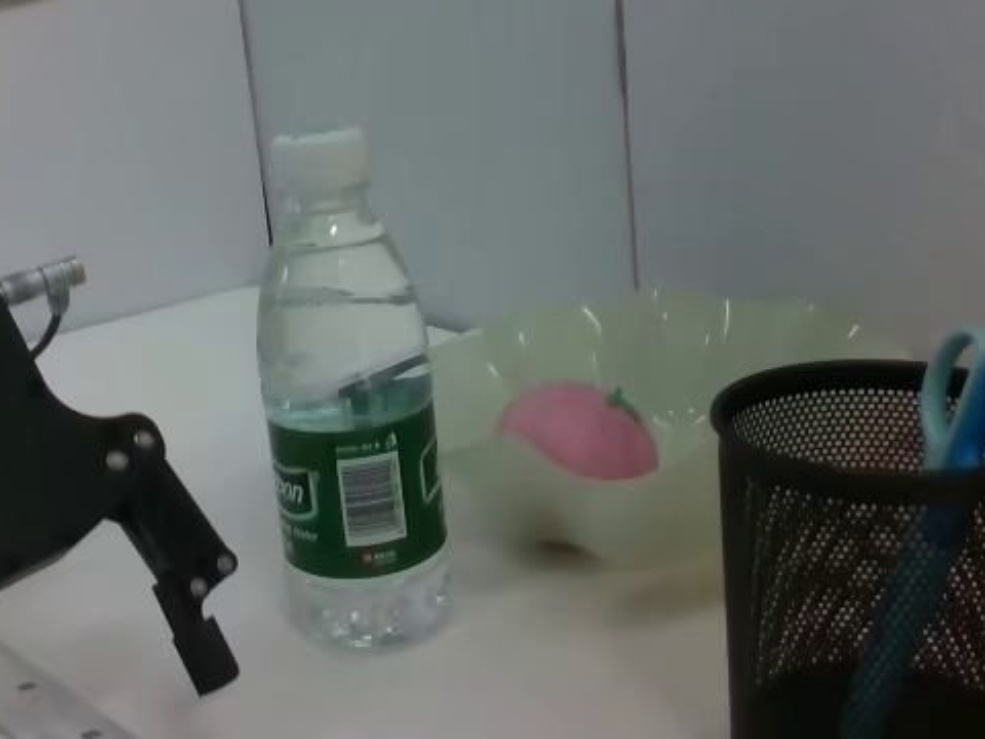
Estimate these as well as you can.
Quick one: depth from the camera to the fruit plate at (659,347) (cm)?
59.7

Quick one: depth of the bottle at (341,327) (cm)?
41.1

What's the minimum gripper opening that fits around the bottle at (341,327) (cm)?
5.7

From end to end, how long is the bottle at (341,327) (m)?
0.180

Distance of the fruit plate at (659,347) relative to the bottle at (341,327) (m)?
0.241

